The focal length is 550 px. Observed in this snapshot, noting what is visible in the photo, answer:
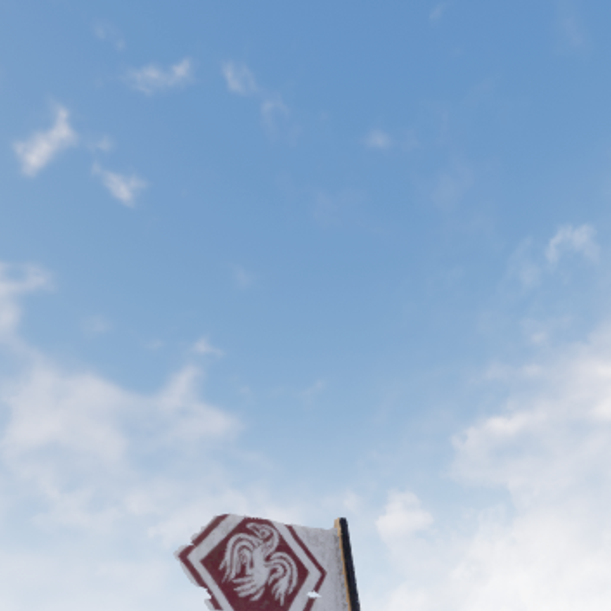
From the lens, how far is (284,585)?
25.5ft

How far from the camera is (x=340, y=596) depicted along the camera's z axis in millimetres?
8132

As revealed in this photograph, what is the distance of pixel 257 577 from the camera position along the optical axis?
7.62 metres

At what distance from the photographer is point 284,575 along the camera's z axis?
788 centimetres

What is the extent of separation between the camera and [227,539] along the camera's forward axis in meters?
7.79

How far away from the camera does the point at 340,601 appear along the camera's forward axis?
8071 millimetres

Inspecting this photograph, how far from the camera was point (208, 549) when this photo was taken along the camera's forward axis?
7525mm

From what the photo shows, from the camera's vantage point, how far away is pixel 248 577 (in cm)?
756
